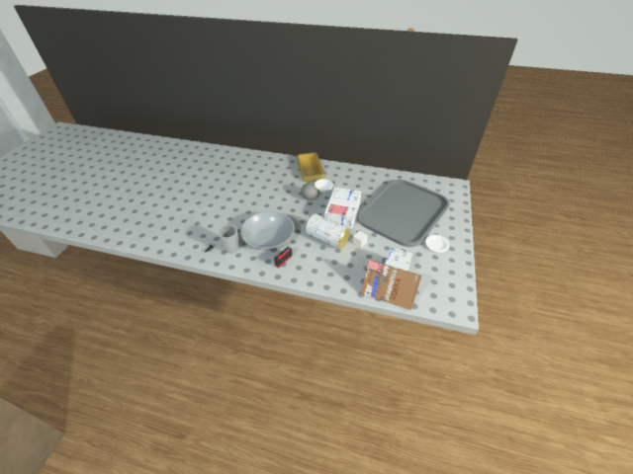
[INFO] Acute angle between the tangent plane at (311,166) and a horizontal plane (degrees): 0
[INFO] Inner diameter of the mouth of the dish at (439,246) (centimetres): 5.7
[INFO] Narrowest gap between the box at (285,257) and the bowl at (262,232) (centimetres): 1.6
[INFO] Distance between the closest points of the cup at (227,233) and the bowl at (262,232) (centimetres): 1.1
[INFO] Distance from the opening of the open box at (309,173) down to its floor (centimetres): 2.1
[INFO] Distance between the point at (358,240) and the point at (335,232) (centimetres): 7.8
